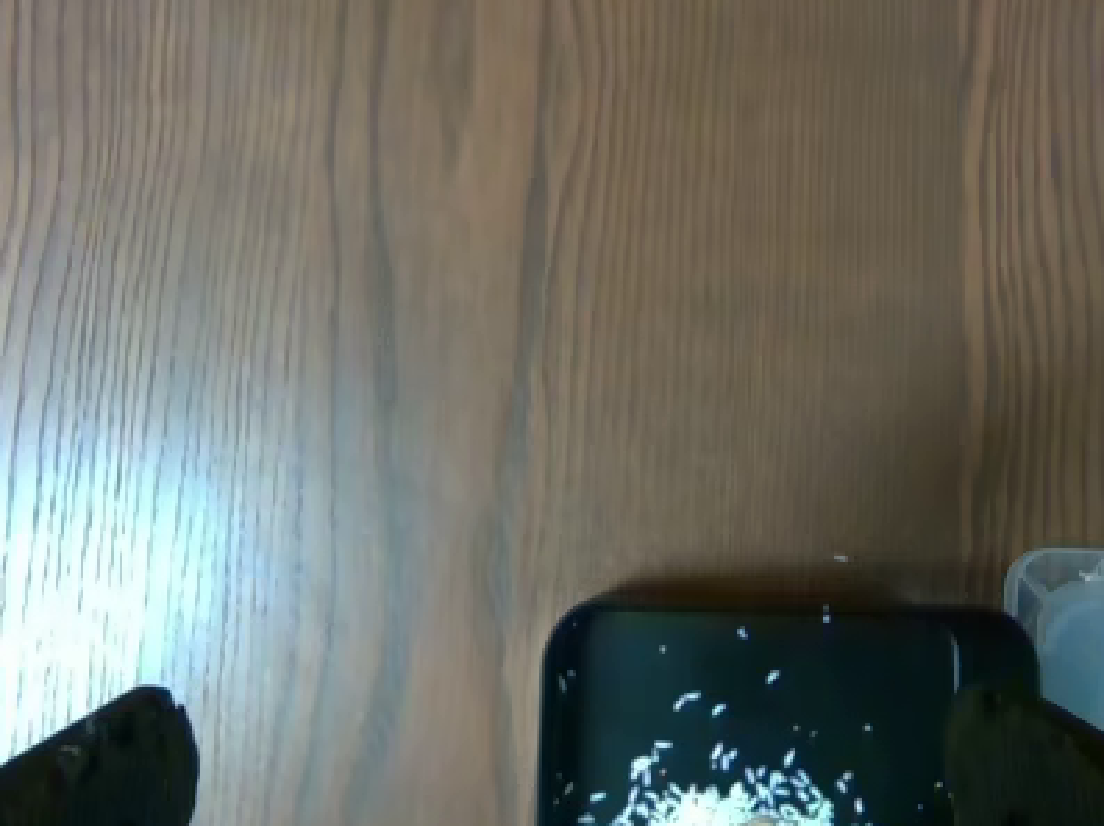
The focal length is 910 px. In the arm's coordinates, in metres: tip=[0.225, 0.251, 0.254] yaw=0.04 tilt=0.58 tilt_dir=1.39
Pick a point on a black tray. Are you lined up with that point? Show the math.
Black tray: at (874, 666)
Spot straight below the gripper: (464, 572)
Offset right in the image ≈ 0.169 m
Offset up in the image ≈ -0.038 m
Image right, in the arm's axes = (cos(yaw), sin(yaw)) = (cos(0.04), sin(0.04)) = (0.999, 0.040)
Image up, in the arm's axes = (-sin(yaw), cos(yaw)) = (-0.040, 0.999)
Move = offset right · image right + offset up · image up = 0.169 · (0.999, 0.040) + (-0.038) · (-0.040, 0.999) = (0.170, -0.031) m
New position = tip + move = (0.225, 0.251) + (0.170, -0.031) = (0.395, 0.220) m
Length of the move = √(0.170² + (-0.031)²) = 0.173 m
Lined up (within 0.02 m)? 0.173 ≥ 0.02, so no
